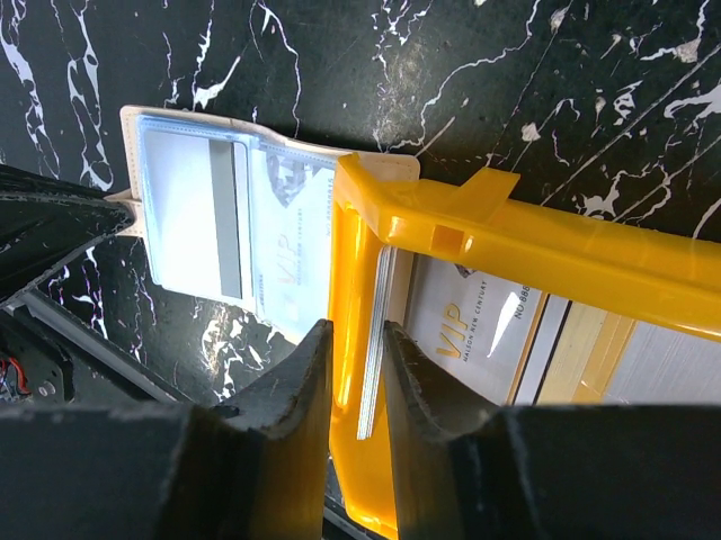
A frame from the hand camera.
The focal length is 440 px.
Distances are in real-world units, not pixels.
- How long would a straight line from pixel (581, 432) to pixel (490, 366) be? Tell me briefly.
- Close to 144 mm.
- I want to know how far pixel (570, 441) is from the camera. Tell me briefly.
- 33 mm or so.
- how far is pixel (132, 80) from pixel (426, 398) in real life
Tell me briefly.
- Close to 231 mm.
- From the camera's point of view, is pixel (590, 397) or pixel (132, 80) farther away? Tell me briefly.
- Pixel (132, 80) is further.
